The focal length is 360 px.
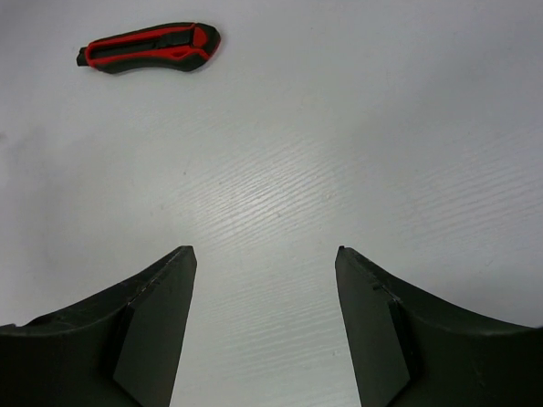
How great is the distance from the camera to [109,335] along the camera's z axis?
71 millimetres

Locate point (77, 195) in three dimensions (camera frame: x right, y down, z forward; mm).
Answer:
(-190, -8, 345)

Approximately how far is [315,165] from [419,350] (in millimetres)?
195

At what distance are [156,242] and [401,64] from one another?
230 millimetres

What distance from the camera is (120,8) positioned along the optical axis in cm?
35.2

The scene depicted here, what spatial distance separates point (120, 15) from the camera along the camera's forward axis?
350mm

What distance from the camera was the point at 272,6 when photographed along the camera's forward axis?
0.930ft

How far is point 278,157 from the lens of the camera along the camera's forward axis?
0.873 feet

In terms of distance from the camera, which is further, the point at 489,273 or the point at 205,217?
the point at 205,217

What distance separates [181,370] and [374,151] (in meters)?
0.218

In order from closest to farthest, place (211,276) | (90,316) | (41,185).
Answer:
(90,316)
(211,276)
(41,185)

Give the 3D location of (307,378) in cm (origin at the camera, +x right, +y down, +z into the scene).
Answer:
(2.4, 11.7, 23.9)

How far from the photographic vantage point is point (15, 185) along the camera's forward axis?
15.13 inches

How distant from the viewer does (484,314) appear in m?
0.205

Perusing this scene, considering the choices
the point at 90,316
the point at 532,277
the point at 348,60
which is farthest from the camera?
the point at 348,60

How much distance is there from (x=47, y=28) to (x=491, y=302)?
49.1 cm

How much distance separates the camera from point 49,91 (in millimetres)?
380

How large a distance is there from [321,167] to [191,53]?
145mm

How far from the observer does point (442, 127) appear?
0.225 meters

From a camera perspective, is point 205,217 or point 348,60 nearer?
point 348,60

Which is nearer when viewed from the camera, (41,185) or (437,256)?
(437,256)

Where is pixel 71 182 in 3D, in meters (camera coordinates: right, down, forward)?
(-0.198, -0.021, 0.350)

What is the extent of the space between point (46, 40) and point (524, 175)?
0.469 m
